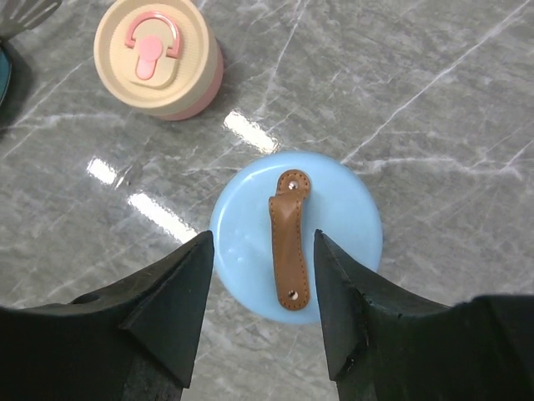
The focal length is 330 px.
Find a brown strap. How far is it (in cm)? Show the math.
Location: (289, 242)
Opposite edges: (288, 309), (289, 170)
Apparent span = √((289 − 288)² + (309 − 170)²) = 139 px
Real span ≈ 8.3 cm
Distance from the camera = focal length × real span / apparent span = 330 × 8.3 / 139 = 19.7 cm
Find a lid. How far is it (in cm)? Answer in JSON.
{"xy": [338, 219], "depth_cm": 19.7}
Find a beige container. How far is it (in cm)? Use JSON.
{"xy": [156, 57], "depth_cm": 30.9}
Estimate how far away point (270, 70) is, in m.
0.365
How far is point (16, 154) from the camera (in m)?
0.396
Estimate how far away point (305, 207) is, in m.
0.194
